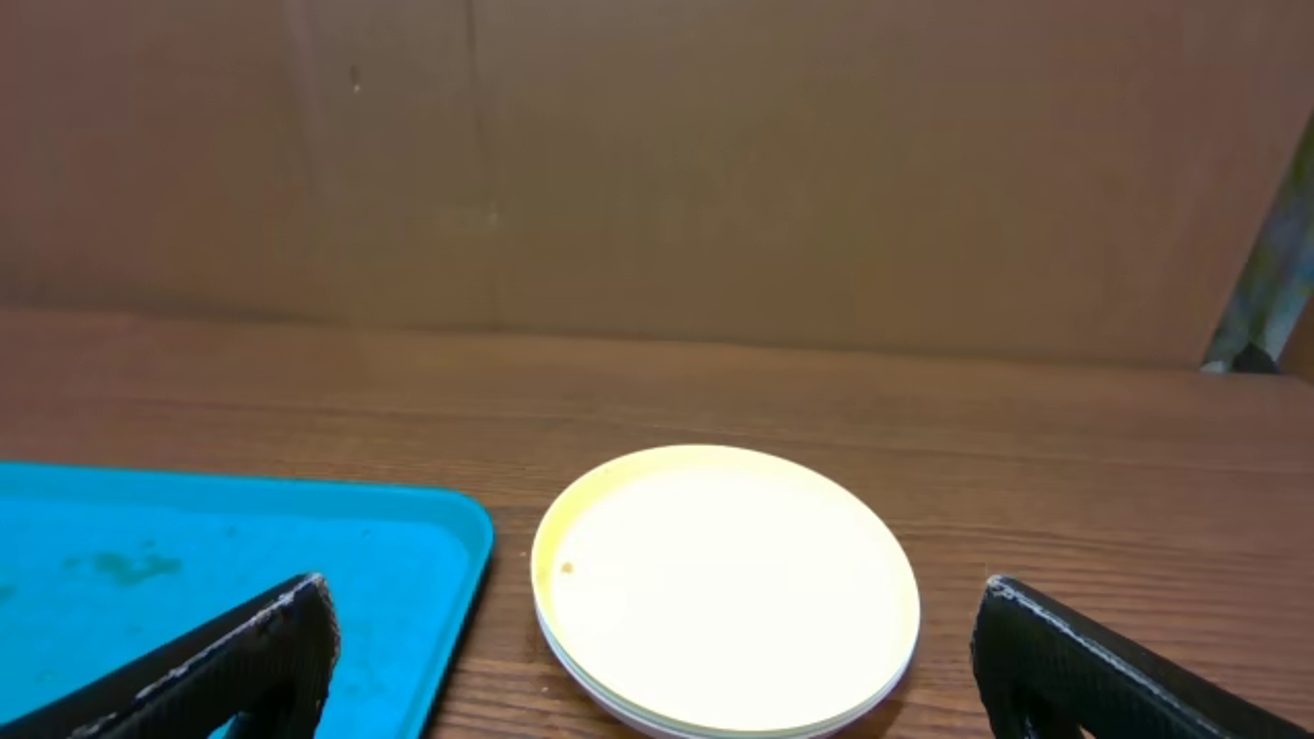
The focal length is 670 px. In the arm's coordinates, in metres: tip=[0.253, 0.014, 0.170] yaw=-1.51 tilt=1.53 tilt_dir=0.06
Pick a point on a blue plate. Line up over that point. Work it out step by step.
Blue plate: pixel (138, 551)
Going straight down, the gripper lands: below the image
Error right in the image ≈ -0.272 m
Error up in the image ≈ 0.201 m
Image right, in the arm's axes = (cos(yaw), sin(yaw)) = (cos(-1.51), sin(-1.51)) = (0.061, -0.998)
Image up, in the arm's axes = (-sin(yaw), cos(yaw)) = (0.998, 0.061)
Move = error right * image right + error up * image up = -0.272 * (0.061, -0.998) + 0.201 * (0.998, 0.061) = (0.184, 0.284) m
New position = tip + move = (0.253, 0.014) + (0.184, 0.284) = (0.437, 0.298) m
Distance to move = sqrt(0.184^2 + 0.284^2) = 0.338 m
Lined up before moving (within 0.02 m)? 0.338 >= 0.02, so no
